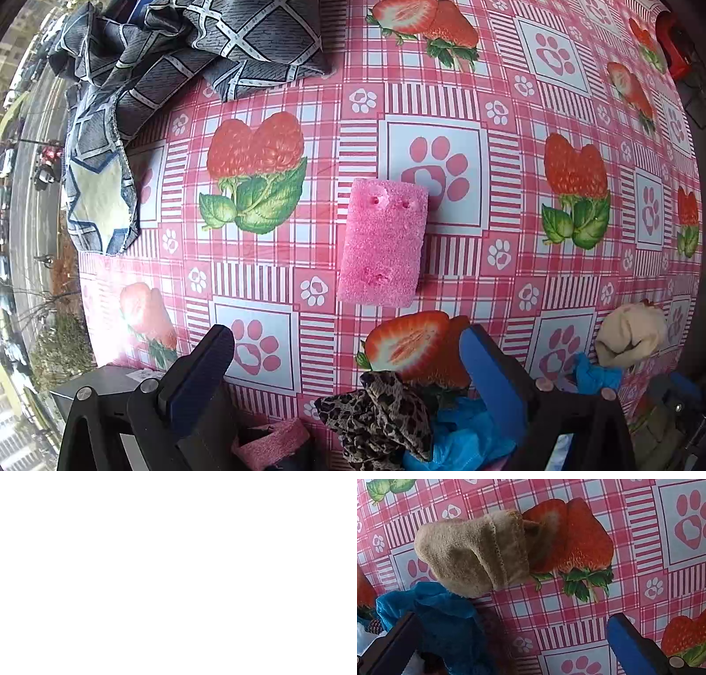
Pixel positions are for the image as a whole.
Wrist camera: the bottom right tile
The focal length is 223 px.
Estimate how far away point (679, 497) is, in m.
0.14
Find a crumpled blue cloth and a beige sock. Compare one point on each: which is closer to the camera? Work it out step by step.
Crumpled blue cloth: at (446, 621), depth ≈ 16.0 cm
Beige sock: at (475, 552), depth ≈ 11.8 cm
Depths: 11.8 < 16.0
Closer: beige sock
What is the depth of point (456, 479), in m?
0.17
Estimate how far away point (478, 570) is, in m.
0.13
